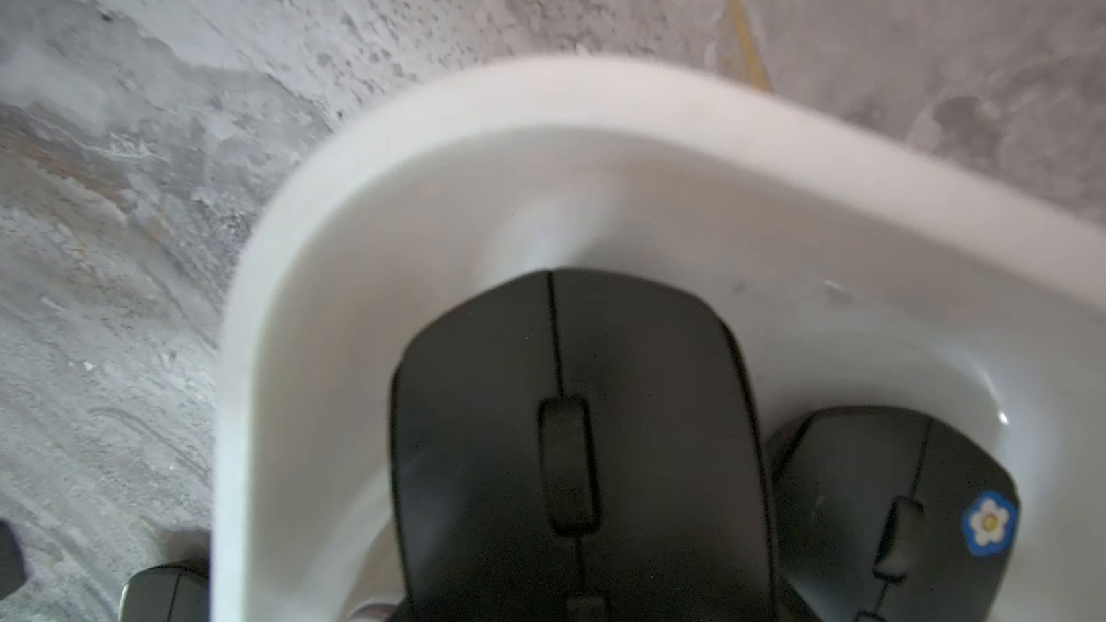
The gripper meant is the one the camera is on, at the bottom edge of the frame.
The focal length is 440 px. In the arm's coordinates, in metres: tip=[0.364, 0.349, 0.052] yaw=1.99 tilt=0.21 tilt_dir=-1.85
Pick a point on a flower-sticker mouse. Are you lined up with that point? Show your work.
Flower-sticker mouse: at (990, 515)
Going straight down, the gripper lands at: (629, 474)
Gap right in the image ≈ 0.080 m
Gap up in the image ≈ 0.015 m, after correcting for the viewing angle (in raw pixels, the point is below the landing spot)
Image right, in the arm's axes = (cos(yaw), sin(yaw)) = (cos(1.99), sin(1.99)) = (-0.407, 0.913)
Image up, in the arm's axes = (-sin(yaw), cos(yaw)) = (-0.913, -0.407)
Move = gap right × image right + gap up × image up = 0.080 × (-0.407, 0.913) + 0.015 × (-0.913, -0.407) = (-0.046, 0.067) m
Goal = tip + move = (0.364, 0.349) + (-0.046, 0.067) = (0.318, 0.416) m
Distance to move = √((-0.046)² + 0.067²) = 0.081 m
Lined up (within 0.02 m)? 0.081 ≥ 0.02, so no
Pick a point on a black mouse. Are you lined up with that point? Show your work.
Black mouse: at (165, 609)
Going straight down, the gripper lands at: (629, 474)
Gap right in the image ≈ -0.165 m
Gap up in the image ≈ -0.062 m
Image right, in the arm's axes = (cos(yaw), sin(yaw)) = (cos(1.99), sin(1.99)) = (-0.407, 0.913)
Image up, in the arm's axes = (-sin(yaw), cos(yaw)) = (-0.913, -0.407)
Move = gap right × image right + gap up × image up = -0.165 × (-0.407, 0.913) + (-0.062) × (-0.913, -0.407) = (0.124, -0.125) m
Goal = tip + move = (0.364, 0.349) + (0.124, -0.125) = (0.488, 0.224) m
Distance to move = √(0.124² + (-0.125)²) = 0.176 m
Lined up (within 0.02 m)? 0.176 ≥ 0.02, so no
